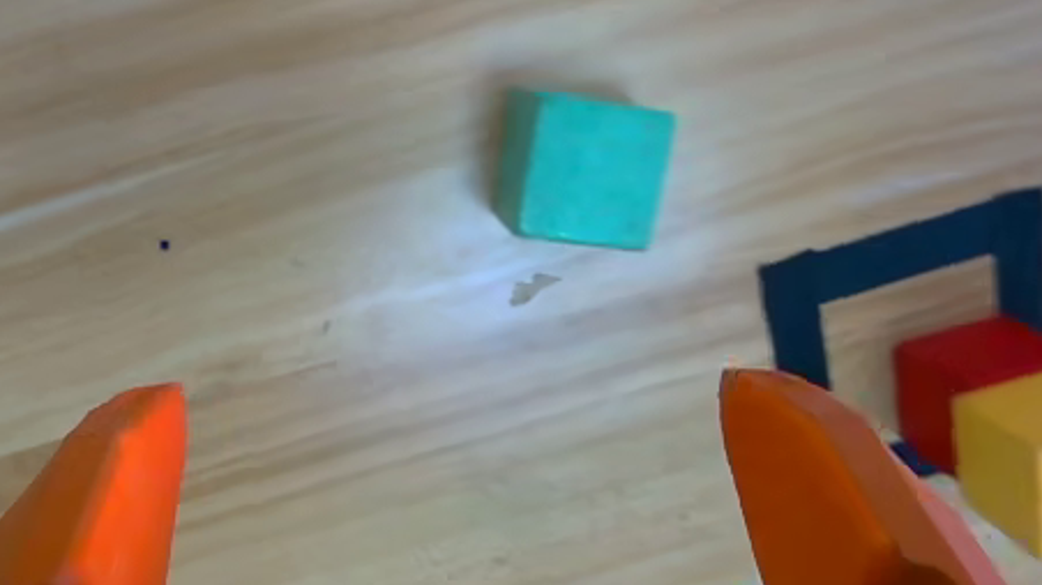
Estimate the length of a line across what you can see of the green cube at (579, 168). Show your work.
True size ≈ 4.1 cm
Endpoints: (572, 241), (588, 95)
Size in pixels = √((588 − 572)² + (241 − 95)²) = 147 px
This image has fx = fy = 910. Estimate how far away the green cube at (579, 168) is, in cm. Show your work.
Depth = focal length × true size / size in pixels = 910 × 4.1 / 147 = 25.4 cm
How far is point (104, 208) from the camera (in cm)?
29.0
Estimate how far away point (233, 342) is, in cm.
30.7
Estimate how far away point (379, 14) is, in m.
0.276
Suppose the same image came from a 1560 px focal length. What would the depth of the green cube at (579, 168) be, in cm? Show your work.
Depth = focal length × true size / size in pixels = 1560 × 4.1 / 147 = 43.5 cm
